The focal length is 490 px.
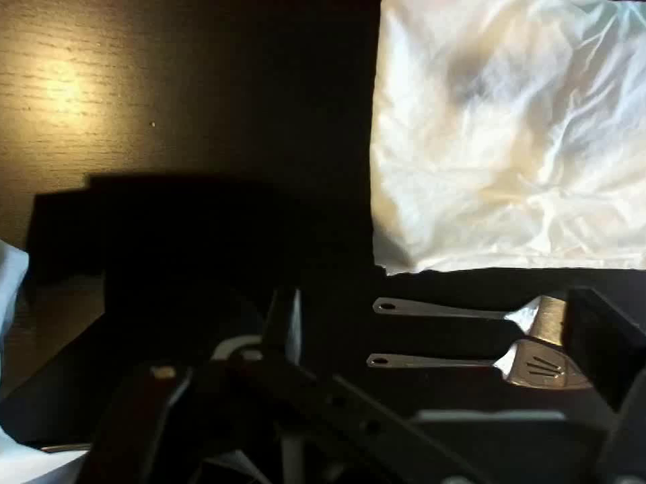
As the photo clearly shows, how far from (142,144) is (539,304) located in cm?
43.1

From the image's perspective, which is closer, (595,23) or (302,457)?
(302,457)

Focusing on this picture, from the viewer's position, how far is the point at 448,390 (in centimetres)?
56.8

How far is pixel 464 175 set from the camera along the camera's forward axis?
1.476 ft

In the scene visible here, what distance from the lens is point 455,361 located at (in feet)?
1.80

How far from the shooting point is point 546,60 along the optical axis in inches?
16.34

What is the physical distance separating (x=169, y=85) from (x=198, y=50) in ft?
0.12

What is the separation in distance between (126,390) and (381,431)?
55 millimetres

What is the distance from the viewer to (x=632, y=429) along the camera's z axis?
8.1 cm

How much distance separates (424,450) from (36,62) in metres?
0.44

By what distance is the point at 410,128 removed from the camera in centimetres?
43.1

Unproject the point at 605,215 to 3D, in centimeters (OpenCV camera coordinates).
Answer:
(27.1, -2.5, 46.3)

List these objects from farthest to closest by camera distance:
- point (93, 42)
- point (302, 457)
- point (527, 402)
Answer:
point (527, 402)
point (93, 42)
point (302, 457)

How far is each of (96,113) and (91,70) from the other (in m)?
0.03

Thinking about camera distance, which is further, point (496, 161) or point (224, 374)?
point (496, 161)

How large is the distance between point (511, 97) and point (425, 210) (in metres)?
0.12

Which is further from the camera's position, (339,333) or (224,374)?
(339,333)

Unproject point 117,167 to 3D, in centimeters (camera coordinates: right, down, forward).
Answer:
(-17.9, -6.5, 43.9)

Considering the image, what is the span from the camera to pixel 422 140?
0.44m

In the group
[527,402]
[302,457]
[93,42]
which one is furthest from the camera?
[527,402]

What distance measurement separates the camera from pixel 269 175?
45.2cm

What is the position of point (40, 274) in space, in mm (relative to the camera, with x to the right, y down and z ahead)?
(-264, 31, 471)

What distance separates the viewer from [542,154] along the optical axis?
44.2 cm
